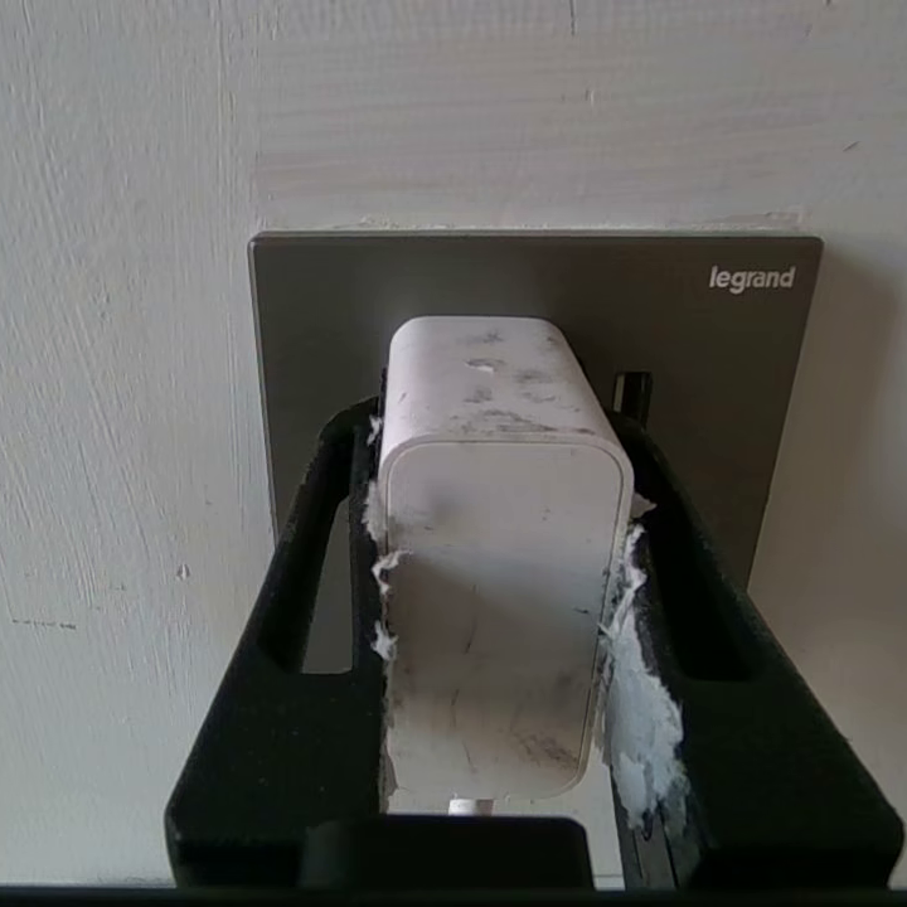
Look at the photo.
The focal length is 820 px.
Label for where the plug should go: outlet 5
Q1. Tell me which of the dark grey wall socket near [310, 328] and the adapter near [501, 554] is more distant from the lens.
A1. The dark grey wall socket sits farther back.

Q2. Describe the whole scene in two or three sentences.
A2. A black two-fingered gripper holds a scuffed white power adapter at a dark grey Legrand wall socket. The wall around it is painted off-white, with visible brush marks. Torn white material clings to the inner sides of the gripper's fingers.

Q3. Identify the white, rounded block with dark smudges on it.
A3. It is a power adapter.

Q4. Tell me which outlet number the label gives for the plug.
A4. Outlet 5

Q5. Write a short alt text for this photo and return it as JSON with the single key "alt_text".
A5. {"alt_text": "A black gripper holding a scuffed white power adapter at a dark grey wall socket"}

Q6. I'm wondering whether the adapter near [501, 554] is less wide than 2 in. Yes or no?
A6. Yes.

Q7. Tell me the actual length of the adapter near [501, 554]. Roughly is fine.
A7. 3 in.

